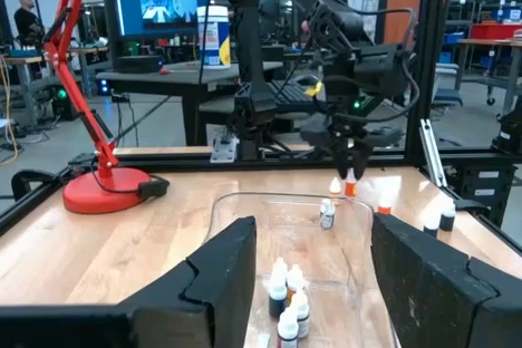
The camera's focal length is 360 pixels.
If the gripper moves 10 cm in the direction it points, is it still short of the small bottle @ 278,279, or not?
Yes
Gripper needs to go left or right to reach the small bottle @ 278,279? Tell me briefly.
To line up with the small bottle @ 278,279, the gripper must shift left.
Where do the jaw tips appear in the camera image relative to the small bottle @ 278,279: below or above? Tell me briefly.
In the camera image, the jaw tips are above the small bottle @ 278,279.
